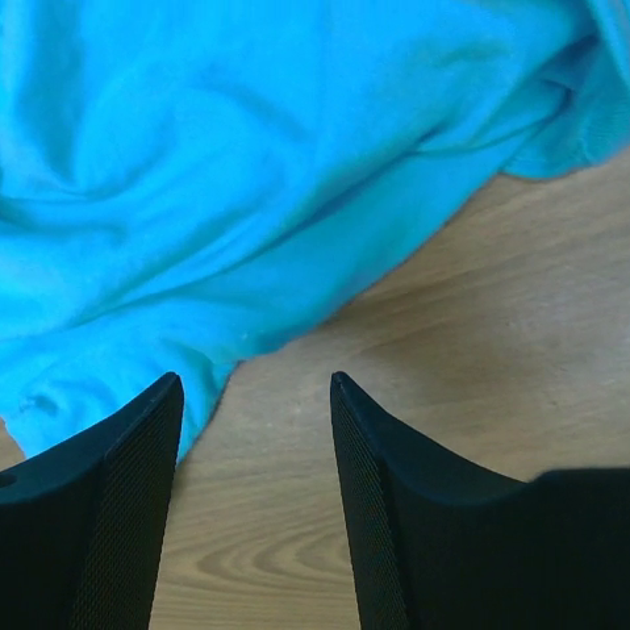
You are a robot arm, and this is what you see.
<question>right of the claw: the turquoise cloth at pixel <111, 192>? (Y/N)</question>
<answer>N</answer>
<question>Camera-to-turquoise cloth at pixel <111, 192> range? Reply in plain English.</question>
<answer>Estimated at 0.192 meters.</answer>
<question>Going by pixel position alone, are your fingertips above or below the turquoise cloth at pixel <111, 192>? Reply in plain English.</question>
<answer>The fingertips appear below the turquoise cloth at pixel <111, 192> in the photo.</answer>
